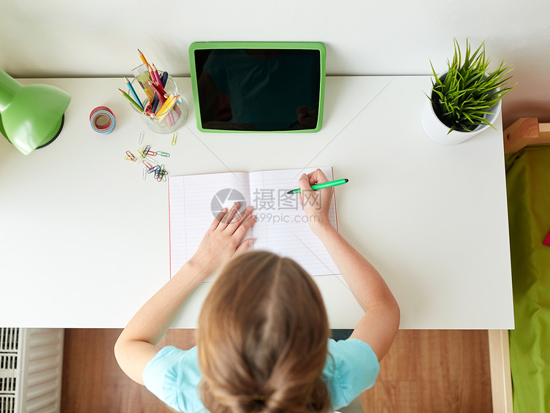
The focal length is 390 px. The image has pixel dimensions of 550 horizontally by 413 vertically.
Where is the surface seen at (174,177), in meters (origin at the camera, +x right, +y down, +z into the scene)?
(-0.22, -0.06, 0.85)

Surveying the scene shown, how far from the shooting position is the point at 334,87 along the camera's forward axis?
896mm

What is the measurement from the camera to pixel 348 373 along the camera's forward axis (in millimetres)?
644

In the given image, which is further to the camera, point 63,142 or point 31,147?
point 63,142

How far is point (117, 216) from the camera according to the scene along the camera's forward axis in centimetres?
84

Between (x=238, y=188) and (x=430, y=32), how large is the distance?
0.50 meters

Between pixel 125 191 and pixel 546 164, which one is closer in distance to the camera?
pixel 125 191

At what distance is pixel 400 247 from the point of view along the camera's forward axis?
0.83m

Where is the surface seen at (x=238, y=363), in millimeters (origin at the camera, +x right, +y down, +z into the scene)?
(-43, 186, 460)

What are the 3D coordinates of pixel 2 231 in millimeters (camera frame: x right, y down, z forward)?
(-595, 54, 836)

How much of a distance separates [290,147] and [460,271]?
45cm

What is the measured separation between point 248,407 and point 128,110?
68 cm

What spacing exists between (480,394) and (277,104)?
3.89ft

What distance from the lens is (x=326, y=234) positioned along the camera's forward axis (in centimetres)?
80

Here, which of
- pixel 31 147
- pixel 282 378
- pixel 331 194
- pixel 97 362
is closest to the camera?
pixel 282 378

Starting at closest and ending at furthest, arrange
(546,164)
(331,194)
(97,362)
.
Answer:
(331,194)
(546,164)
(97,362)

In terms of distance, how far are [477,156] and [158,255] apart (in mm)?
722

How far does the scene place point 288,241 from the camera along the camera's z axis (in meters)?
0.83

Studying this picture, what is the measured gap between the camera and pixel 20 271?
32.5 inches

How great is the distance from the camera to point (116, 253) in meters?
0.83

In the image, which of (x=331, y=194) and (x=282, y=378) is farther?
(x=331, y=194)

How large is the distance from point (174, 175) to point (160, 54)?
10.3 inches

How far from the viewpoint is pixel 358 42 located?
81 cm
